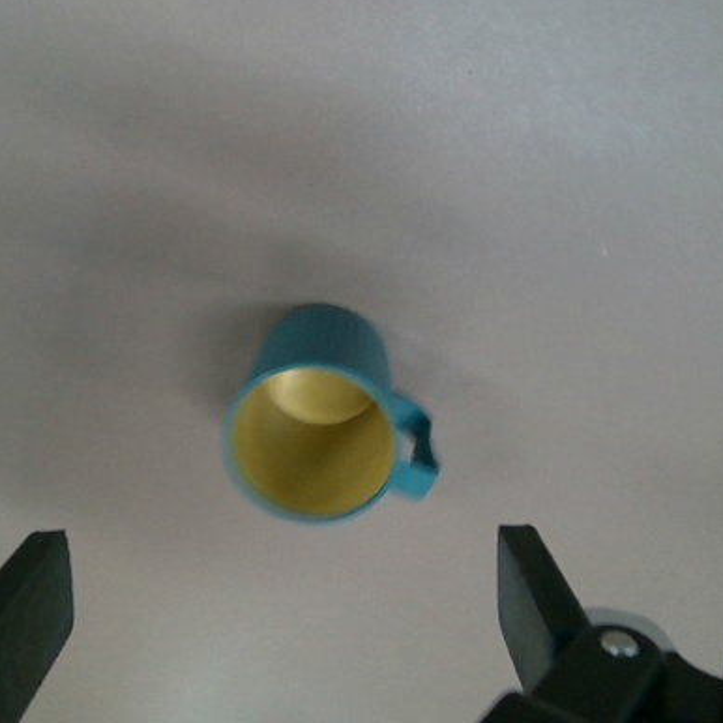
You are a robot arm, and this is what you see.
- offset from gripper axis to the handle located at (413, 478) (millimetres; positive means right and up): [+52, -60]
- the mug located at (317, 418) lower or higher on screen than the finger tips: higher
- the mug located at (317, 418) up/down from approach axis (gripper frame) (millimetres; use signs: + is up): -52
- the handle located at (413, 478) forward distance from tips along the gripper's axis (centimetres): 18.1
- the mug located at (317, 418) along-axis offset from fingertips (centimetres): 25.0
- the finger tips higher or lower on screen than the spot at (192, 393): lower
